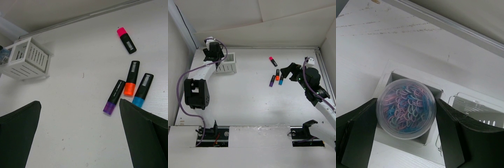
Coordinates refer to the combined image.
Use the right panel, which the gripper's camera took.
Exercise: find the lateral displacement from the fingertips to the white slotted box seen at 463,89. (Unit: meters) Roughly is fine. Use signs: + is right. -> +0.08
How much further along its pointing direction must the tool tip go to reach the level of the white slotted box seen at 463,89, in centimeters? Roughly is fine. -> 3
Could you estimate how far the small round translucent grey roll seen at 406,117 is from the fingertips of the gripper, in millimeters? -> 20
